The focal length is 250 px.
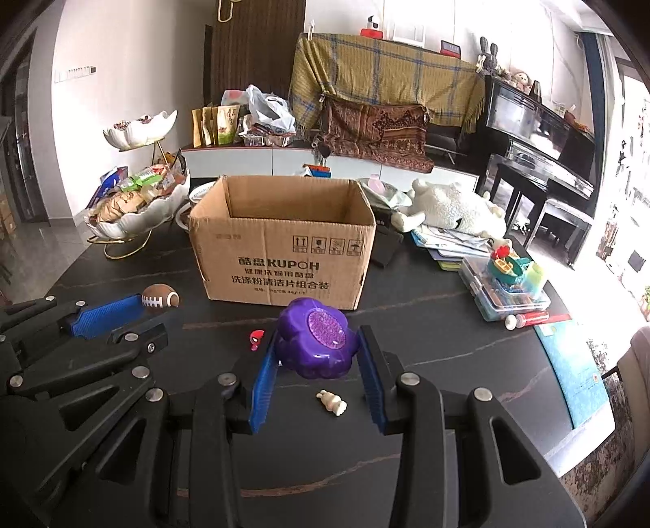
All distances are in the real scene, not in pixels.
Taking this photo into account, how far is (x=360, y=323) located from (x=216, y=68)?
198.8cm

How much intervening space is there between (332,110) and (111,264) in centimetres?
145.0

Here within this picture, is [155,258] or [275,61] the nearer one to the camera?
[155,258]

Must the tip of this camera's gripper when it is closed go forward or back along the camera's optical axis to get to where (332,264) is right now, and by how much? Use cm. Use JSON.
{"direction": "forward", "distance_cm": 18.5}

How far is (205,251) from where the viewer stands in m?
0.305

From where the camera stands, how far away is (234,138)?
4.607 feet

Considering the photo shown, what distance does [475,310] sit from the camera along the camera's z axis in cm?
38.3

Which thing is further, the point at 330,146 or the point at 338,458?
the point at 330,146

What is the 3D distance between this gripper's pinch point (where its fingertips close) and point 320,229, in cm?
17.0

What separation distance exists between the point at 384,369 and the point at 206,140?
5.683 feet

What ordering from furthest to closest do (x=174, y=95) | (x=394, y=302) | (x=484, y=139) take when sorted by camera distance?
(x=174, y=95) > (x=484, y=139) > (x=394, y=302)

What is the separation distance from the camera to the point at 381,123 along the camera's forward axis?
4.521ft

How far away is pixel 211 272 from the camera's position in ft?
1.082

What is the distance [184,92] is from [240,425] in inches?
150.82

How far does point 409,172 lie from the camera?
53.19 inches

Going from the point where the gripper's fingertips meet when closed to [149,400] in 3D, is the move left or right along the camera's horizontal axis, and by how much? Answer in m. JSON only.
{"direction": "left", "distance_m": 0.055}

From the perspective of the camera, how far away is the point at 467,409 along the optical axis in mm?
62

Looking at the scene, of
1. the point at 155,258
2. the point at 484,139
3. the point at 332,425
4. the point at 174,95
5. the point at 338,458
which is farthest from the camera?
the point at 174,95

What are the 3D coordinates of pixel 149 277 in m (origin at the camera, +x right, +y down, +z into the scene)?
(-0.324, 0.026, 0.401)

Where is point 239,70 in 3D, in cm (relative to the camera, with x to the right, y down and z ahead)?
(-56.6, -140.4, 133.2)

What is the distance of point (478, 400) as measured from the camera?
60 mm

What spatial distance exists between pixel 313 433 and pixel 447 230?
1.675ft

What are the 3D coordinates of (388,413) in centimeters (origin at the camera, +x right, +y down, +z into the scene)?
(2.1, 4.5, 6.4)

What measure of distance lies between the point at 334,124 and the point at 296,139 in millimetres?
266

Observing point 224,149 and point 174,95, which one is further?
point 174,95

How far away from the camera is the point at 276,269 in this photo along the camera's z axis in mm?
323

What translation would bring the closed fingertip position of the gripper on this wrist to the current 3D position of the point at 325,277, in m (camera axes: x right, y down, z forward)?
(0.008, -0.020, 0.200)
